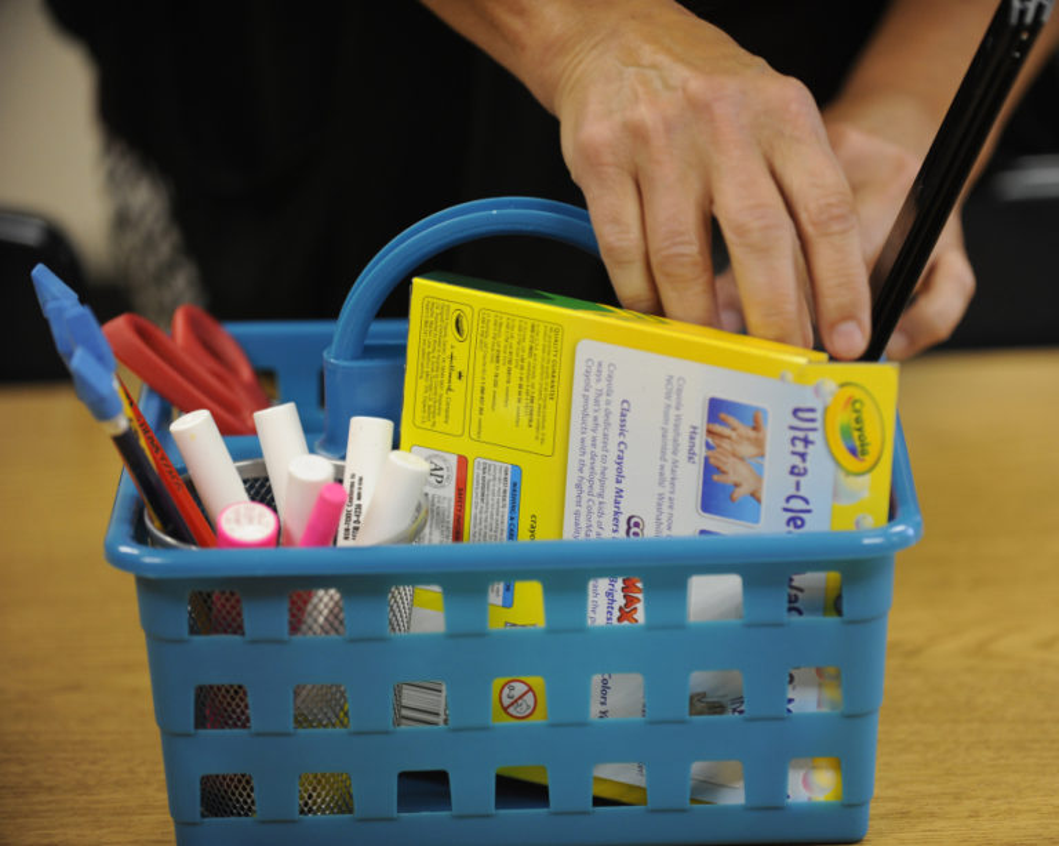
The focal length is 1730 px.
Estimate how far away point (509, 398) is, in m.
0.55
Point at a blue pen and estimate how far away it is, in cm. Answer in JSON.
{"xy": [126, 440], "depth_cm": 49.8}
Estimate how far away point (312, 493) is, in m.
0.53
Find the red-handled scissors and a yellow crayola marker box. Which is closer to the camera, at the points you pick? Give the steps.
Red-handled scissors: at (192, 366), depth ≈ 63.6 cm
Yellow crayola marker box: at (629, 421), depth ≈ 53.1 cm
Depths: 53.1 < 63.6
Closer to the camera: yellow crayola marker box
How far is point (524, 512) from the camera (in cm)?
55.5
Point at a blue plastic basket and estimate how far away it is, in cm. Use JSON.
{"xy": [459, 762], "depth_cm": 52.6}
